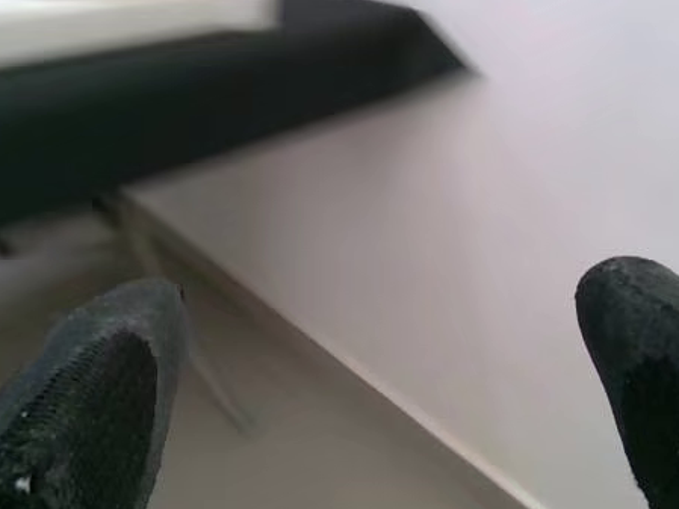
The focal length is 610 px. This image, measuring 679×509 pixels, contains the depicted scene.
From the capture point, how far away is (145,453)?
84mm

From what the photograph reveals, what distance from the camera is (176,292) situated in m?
0.105

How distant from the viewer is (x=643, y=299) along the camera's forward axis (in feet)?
0.272

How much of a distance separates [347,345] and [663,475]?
3.295 ft

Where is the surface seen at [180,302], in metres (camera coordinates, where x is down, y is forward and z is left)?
(0.008, 0.107, 0.028)

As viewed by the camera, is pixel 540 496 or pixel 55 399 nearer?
pixel 55 399

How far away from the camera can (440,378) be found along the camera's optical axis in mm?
909

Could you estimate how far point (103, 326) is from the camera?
0.079 metres

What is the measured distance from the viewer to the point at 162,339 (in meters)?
0.090

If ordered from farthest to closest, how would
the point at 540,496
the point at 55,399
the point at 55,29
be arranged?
the point at 540,496 > the point at 55,29 > the point at 55,399

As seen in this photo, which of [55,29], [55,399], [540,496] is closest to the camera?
[55,399]

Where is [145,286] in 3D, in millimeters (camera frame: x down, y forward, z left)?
(5, 103, 32)

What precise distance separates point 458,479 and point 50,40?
0.790 metres

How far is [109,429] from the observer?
72 mm

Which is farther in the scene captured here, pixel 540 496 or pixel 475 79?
pixel 540 496

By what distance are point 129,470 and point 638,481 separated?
6.9 centimetres

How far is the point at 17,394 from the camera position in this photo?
0.069 m

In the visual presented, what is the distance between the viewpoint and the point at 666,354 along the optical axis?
76 millimetres

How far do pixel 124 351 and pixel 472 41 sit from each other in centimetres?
60.0

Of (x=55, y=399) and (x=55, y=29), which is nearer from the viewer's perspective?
(x=55, y=399)

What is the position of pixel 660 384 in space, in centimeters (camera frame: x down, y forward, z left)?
(1.6, 7.8, -4.0)

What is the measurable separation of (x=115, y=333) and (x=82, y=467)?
17mm
